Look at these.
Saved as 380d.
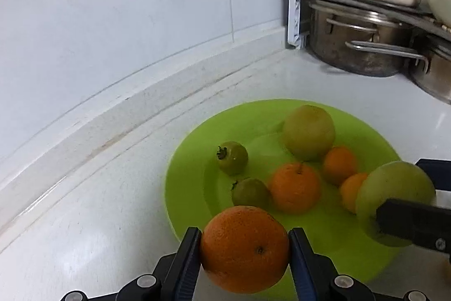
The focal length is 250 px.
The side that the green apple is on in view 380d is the right.
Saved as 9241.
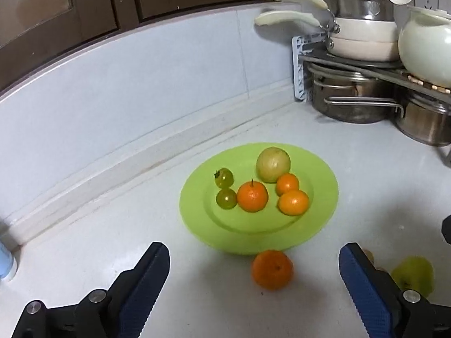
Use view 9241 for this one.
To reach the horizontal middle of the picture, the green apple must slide left.
